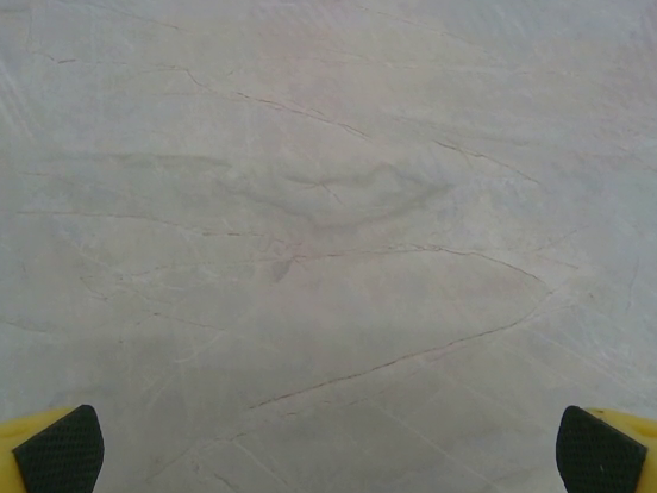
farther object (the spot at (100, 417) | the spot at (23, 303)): the spot at (23, 303)
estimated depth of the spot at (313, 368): 15.3 cm
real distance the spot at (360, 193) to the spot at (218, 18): 16.2 cm
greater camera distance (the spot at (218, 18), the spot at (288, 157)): the spot at (218, 18)
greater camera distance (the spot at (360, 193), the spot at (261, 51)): the spot at (261, 51)
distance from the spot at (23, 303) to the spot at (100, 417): 5.4 cm
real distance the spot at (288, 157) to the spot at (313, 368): 10.1 cm
